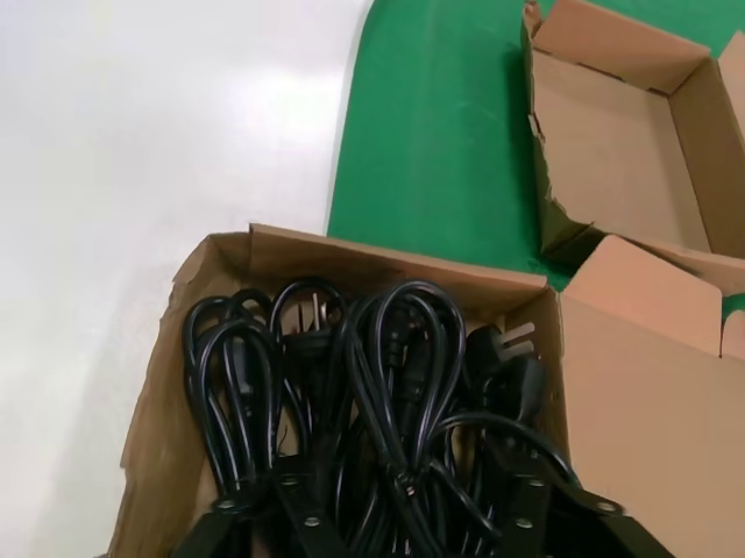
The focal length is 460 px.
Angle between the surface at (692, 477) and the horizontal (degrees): 12 degrees
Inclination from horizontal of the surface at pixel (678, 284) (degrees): 28 degrees
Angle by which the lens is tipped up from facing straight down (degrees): 28 degrees
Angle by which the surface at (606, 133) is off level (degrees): 1 degree
